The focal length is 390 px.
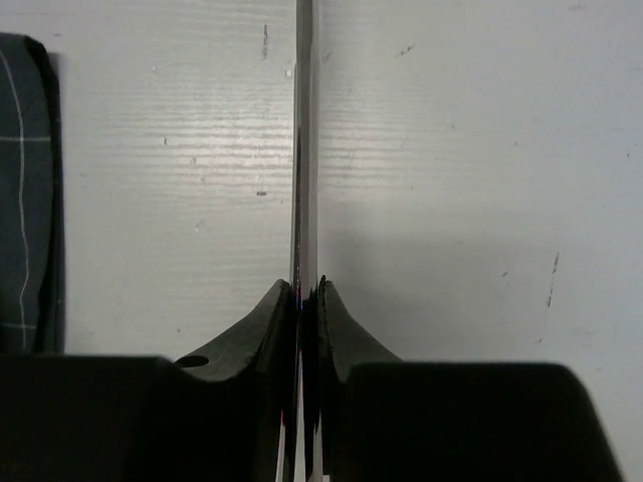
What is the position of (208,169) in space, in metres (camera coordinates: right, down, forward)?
(-0.052, -0.036, 0.182)

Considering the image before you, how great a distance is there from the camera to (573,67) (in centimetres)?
17.5

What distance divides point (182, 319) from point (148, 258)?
0.110 ft

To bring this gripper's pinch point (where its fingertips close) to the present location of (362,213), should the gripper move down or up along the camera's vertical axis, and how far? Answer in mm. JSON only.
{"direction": "up", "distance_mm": 32}

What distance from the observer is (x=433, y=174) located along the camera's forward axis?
0.181m

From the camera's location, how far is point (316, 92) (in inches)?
6.99

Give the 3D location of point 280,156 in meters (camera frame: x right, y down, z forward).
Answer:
(-0.019, -0.042, 0.181)

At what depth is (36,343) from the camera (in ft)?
0.611

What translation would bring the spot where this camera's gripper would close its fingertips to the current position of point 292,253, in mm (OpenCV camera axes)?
(-7, -13, 36)

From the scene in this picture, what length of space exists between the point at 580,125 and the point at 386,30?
9.8 cm

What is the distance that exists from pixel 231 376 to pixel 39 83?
0.186 metres

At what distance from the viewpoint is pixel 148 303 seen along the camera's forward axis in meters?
0.189

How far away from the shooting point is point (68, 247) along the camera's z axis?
0.187 m

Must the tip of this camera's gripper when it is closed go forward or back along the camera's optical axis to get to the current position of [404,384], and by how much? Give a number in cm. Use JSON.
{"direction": "back", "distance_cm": 11.6}

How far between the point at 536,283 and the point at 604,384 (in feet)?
0.202

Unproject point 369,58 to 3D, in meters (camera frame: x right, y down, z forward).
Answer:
(0.021, -0.085, 0.176)

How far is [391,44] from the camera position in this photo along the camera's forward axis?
0.574 ft

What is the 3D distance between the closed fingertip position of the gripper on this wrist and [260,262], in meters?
0.044

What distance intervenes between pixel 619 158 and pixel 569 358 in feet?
0.318

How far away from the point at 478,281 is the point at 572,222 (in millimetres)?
51

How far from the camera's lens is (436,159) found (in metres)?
0.180

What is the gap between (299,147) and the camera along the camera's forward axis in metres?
0.180
